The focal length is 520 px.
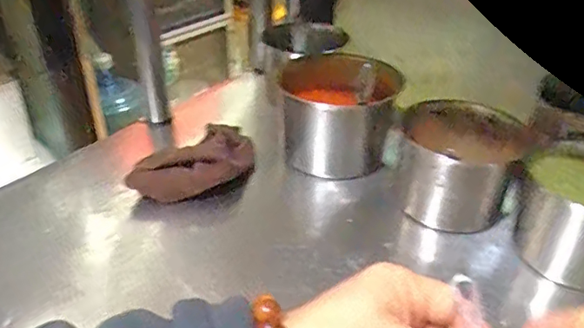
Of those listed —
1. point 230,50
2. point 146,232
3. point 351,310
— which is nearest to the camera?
point 351,310

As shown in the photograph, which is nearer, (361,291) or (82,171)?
(361,291)

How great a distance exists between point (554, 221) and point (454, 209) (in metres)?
0.098

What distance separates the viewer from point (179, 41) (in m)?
2.072

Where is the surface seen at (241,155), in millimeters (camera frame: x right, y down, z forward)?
(-63, -10, 637)

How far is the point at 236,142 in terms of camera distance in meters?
0.661

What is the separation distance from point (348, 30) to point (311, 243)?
32.9cm

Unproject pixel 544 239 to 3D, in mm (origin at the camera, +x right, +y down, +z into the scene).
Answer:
(255, 77, 523)

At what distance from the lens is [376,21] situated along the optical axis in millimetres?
776

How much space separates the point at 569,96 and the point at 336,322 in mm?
459

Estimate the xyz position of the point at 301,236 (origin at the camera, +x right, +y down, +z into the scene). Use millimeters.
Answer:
(13, 101, 718)

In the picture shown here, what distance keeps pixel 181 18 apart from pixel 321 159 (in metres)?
1.548

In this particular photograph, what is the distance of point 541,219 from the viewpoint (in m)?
0.517

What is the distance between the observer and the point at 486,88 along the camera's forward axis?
32.67 inches

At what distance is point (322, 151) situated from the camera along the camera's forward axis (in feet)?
2.135

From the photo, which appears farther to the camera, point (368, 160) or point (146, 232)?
point (368, 160)

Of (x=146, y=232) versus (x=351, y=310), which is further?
(x=146, y=232)

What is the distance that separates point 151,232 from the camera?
0.579m

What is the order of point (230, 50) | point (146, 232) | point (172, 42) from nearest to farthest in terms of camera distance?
point (146, 232) < point (172, 42) < point (230, 50)

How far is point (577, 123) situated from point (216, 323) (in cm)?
50.6

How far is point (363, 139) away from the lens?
2.059 feet

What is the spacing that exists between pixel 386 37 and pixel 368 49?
3.2cm

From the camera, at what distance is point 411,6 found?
0.774 meters
